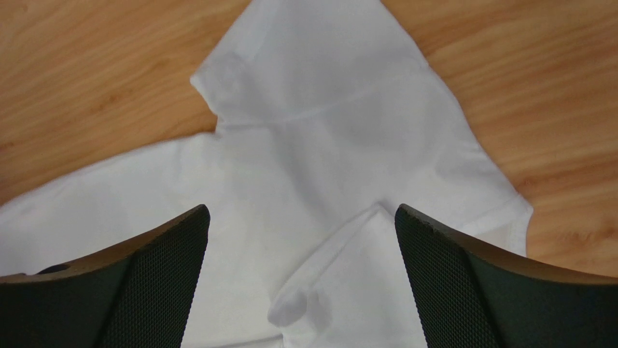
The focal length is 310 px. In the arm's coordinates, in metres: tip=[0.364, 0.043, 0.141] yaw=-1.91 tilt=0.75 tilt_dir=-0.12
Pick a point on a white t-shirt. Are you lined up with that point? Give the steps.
White t-shirt: at (342, 141)
Spot straight below the gripper: (334, 170)
Gap right in the image: about 0.006 m
Gap up in the image: about 0.024 m
Image right, in the arm's axes = (cos(yaw), sin(yaw)) = (cos(-1.91), sin(-1.91)) = (-0.333, -0.943)
Image up, in the arm's axes = (-sin(yaw), cos(yaw)) = (0.943, -0.333)
Move = gap right * image right + gap up * image up = 0.006 * (-0.333, -0.943) + 0.024 * (0.943, -0.333) = (0.021, -0.014) m
Goal = tip + move = (0.364, 0.043) + (0.021, -0.014) = (0.385, 0.029) m
Length of the move = sqrt(0.021^2 + (-0.014)^2) = 0.025 m
Lined up (within 0.02 m)? 0.025 >= 0.02, so no
